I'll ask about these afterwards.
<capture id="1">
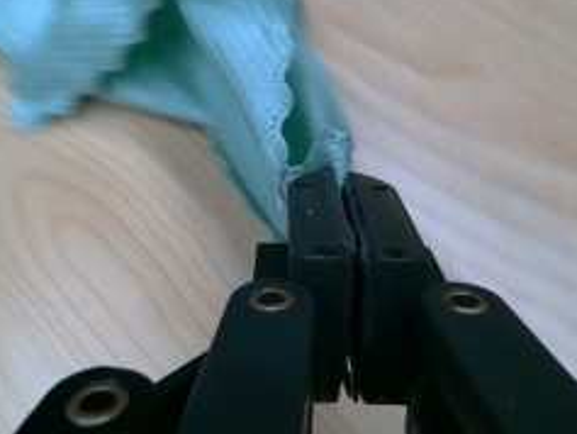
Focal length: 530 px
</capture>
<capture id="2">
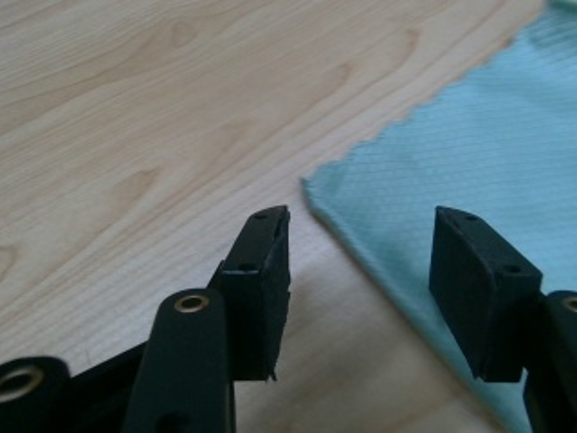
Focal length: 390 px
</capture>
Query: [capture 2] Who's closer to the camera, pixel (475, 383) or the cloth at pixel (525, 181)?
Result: Pixel (475, 383).
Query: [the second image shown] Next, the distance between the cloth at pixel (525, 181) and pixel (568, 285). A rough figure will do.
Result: 36 millimetres.
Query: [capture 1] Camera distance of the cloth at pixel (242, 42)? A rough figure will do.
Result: 138 millimetres.
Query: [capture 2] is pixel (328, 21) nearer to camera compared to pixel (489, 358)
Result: No.
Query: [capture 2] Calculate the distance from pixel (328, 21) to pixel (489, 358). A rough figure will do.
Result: 148 millimetres.
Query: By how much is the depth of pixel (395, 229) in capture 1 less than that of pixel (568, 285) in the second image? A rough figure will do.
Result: 21 millimetres.
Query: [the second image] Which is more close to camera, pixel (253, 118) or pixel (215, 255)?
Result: Pixel (215, 255).
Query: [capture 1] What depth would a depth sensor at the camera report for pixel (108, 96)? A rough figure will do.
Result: 177 millimetres.
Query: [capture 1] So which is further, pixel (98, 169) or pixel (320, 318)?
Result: Pixel (98, 169).
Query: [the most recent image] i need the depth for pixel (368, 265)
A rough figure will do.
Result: 118 millimetres.
